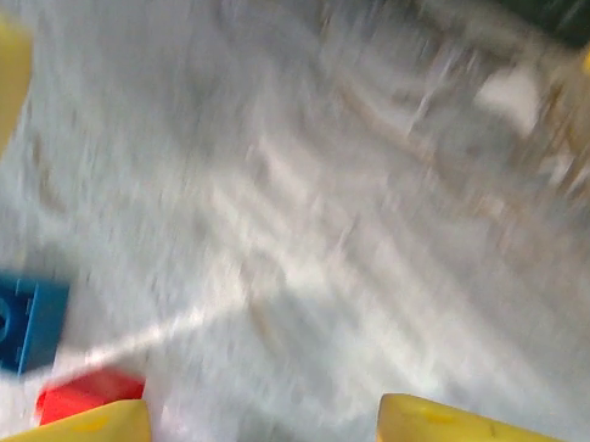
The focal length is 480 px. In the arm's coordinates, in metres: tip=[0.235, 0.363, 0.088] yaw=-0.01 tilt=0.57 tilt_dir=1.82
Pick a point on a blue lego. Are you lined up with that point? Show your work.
Blue lego: at (5, 315)
Going straight down, the gripper lands at: (297, 364)
Offset right in the picture ~ -0.096 m
Offset up in the picture ~ 0.019 m
Picture right, in the arm's axes = (cos(yaw), sin(yaw)) = (cos(-0.01), sin(-0.01)) = (1.000, -0.010)
Picture up, in the arm's axes = (-sin(yaw), cos(yaw)) = (0.010, 1.000)
Move = offset right * picture right + offset up * picture up = -0.096 * (1.000, -0.010) + 0.019 * (0.010, 1.000) = (-0.096, 0.020) m
New position = tip + move = (0.235, 0.363) + (-0.096, 0.020) = (0.139, 0.383) m
Length of the move = sqrt((-0.096)**2 + 0.020**2) = 0.098 m
Lined up (within 0.02 m)? 0.098 >= 0.02, so no
